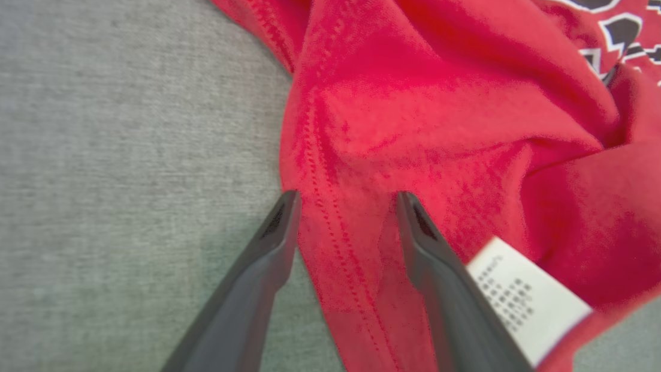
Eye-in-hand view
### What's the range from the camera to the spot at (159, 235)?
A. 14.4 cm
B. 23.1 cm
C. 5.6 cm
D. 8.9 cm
D

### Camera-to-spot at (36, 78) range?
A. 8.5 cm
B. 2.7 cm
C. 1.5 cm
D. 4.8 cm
A

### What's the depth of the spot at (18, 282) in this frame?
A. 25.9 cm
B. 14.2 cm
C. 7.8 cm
C

